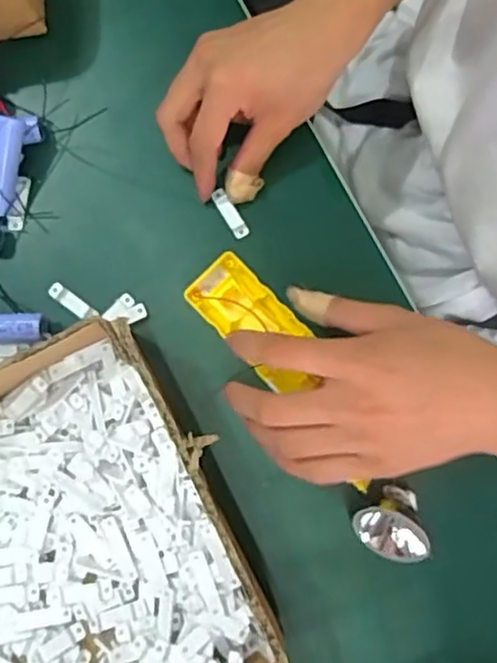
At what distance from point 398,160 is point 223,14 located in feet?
0.607

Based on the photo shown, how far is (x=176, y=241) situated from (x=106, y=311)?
0.065 metres

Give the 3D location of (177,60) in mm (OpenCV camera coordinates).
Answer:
(-52, -201, 447)

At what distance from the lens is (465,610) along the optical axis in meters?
0.429

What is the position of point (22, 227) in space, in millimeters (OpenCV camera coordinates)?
(-153, -73, 433)

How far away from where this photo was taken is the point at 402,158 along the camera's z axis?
51.6 cm

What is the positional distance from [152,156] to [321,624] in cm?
31.6

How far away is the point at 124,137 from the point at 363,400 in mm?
243

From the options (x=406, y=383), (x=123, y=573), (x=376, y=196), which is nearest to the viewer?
(x=406, y=383)

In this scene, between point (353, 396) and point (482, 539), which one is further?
point (482, 539)

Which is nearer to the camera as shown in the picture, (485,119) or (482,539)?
(485,119)

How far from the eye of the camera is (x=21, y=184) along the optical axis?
1.406ft

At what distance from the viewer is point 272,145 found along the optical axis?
0.406 meters

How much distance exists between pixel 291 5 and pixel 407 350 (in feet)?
0.734

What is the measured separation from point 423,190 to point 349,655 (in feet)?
1.068

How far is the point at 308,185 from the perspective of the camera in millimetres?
442

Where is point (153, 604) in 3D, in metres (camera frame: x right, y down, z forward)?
(-0.055, 0.151, 0.406)

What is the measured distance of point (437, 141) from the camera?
0.444 metres

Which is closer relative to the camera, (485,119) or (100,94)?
(485,119)

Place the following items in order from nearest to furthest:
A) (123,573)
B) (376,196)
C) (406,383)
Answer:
(406,383), (123,573), (376,196)

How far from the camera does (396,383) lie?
1.109 feet

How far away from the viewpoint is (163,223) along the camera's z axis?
43.8cm

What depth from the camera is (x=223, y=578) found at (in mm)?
387
